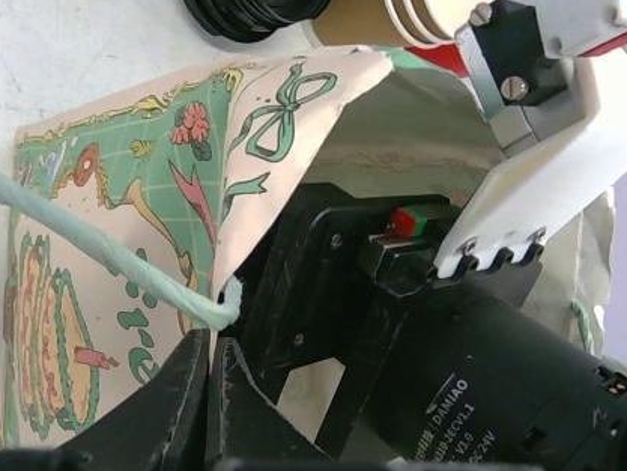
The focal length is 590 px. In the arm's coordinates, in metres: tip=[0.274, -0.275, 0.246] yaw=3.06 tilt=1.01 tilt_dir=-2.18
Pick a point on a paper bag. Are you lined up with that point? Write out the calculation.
Paper bag: pixel (250, 124)
Going straight down, the gripper lands at: (125, 324)
Error right in the picture ≈ 0.008 m
Error up in the picture ≈ 0.055 m
Picture right, in the arm's axes = (cos(yaw), sin(yaw)) = (cos(3.06), sin(3.06)) = (-0.997, 0.082)
Picture up, in the arm's axes = (-sin(yaw), cos(yaw)) = (-0.082, -0.997)
Move = error right * picture right + error up * picture up = 0.008 * (-0.997, 0.082) + 0.055 * (-0.082, -0.997) = (-0.012, -0.054) m
Target = tip + move = (0.274, -0.275) + (-0.012, -0.054) = (0.262, -0.329) m
Length of the move = sqrt((-0.012)^2 + (-0.054)^2) = 0.055 m
Lined up (within 0.02 m)? 0.055 >= 0.02, so no
